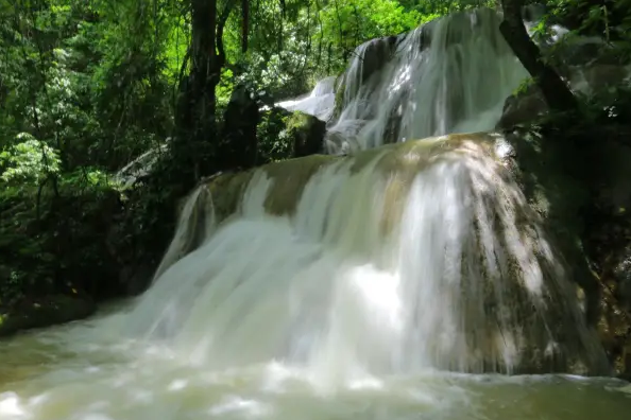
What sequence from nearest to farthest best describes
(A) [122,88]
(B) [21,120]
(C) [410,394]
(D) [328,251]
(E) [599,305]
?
(C) [410,394]
(E) [599,305]
(D) [328,251]
(A) [122,88]
(B) [21,120]

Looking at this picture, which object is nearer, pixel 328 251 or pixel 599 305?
pixel 599 305

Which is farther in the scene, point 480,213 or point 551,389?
point 480,213

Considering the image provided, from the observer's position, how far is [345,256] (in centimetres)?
463

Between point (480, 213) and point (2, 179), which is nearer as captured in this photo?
point (480, 213)

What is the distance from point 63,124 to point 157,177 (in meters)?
3.48

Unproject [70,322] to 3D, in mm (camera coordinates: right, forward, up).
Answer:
(-2758, 5220, -1275)

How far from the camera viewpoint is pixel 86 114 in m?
9.21

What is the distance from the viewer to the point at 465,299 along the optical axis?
3712mm

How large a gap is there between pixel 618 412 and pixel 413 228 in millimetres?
1856

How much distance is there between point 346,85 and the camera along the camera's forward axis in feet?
35.2

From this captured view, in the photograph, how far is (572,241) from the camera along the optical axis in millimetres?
4021

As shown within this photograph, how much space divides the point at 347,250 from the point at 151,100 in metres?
4.79

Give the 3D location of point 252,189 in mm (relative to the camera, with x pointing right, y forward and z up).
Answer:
(-846, 6385, 275)

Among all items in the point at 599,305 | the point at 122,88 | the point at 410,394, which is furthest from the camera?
the point at 122,88

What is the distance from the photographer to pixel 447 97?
8504 mm

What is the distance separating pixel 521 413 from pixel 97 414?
238 centimetres

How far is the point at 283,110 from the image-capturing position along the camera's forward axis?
872cm

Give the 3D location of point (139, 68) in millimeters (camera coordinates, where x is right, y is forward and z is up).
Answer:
(-2699, 7215, 2178)

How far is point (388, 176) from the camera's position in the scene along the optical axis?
15.8 feet

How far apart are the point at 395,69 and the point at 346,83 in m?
1.35

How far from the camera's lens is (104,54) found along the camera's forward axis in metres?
9.67

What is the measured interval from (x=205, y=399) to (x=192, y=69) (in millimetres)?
5918
